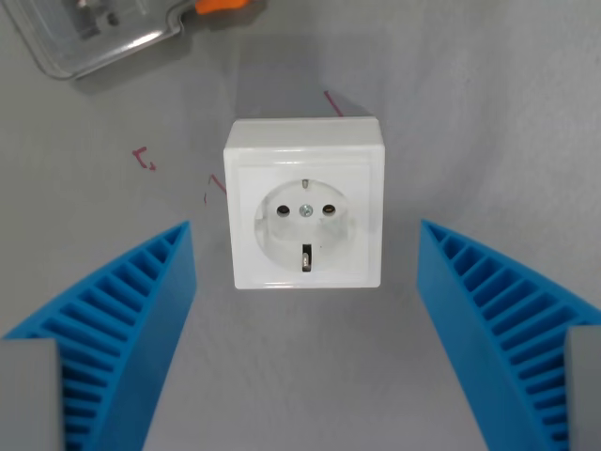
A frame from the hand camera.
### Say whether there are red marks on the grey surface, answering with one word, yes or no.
Yes

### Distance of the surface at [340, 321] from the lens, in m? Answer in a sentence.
I'd estimate 0.298 m.

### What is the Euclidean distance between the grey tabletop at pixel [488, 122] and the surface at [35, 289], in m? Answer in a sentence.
I'd say 0.235 m.

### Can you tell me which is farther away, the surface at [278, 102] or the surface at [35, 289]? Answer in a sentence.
The surface at [35, 289] is the more distant one.

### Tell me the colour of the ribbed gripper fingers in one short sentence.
The ribbed gripper fingers are blue.

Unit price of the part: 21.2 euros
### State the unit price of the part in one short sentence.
The unit price of the part is 21.2 euros.

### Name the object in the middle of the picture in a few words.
A white power socket

